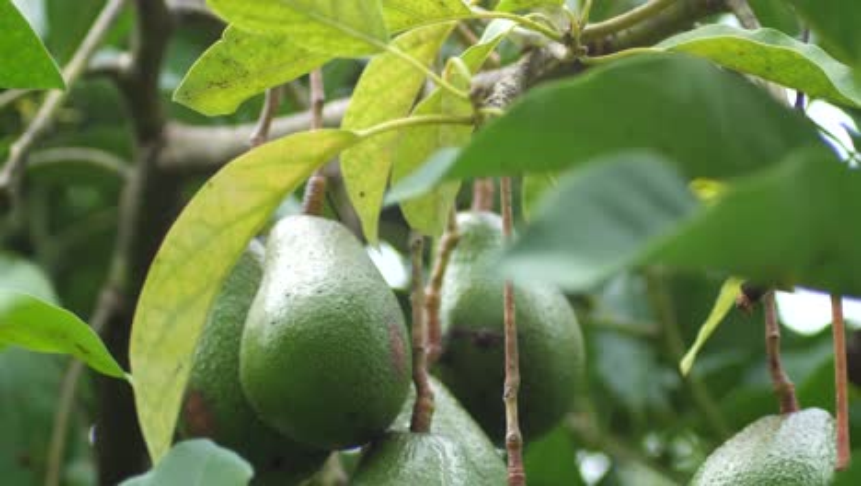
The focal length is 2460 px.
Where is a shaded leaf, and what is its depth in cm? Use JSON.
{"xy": [206, 267], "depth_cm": 110.8}
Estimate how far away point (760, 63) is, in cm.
109.3
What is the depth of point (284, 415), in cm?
116.0
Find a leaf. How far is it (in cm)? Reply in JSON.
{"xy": [641, 122], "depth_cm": 82.7}
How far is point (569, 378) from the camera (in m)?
1.301
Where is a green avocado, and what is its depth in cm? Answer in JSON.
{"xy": [324, 339], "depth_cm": 115.5}
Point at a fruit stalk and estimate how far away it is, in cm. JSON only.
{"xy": [420, 341], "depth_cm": 120.4}
